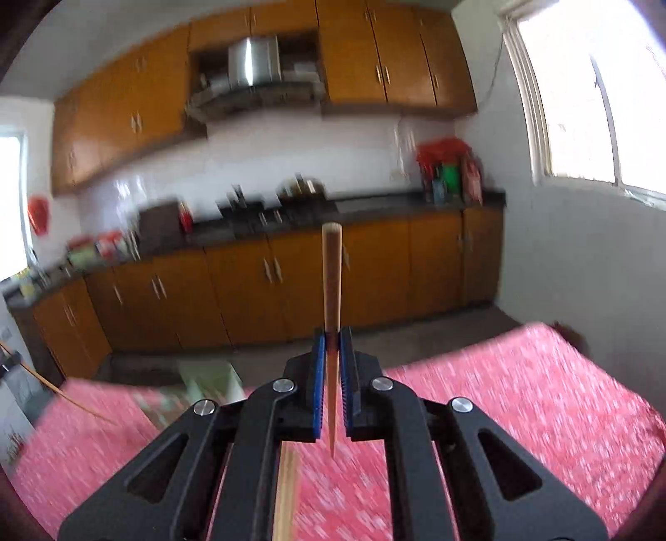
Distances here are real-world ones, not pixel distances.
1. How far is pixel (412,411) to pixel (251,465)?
0.05 m
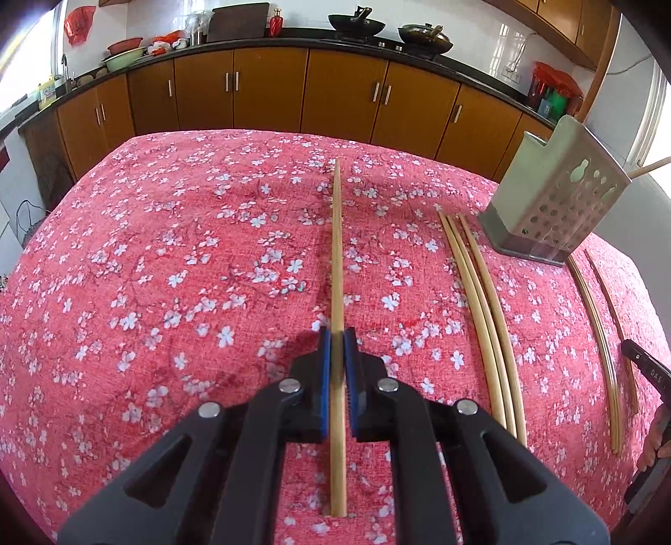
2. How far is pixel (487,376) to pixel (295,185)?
0.21 m
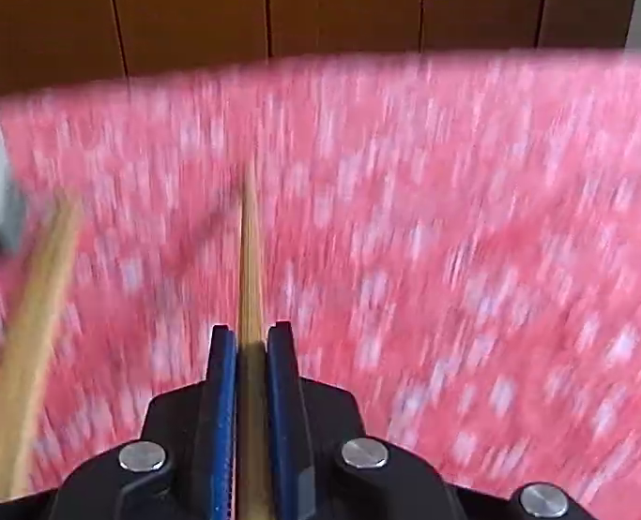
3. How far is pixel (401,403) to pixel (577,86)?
0.31 m
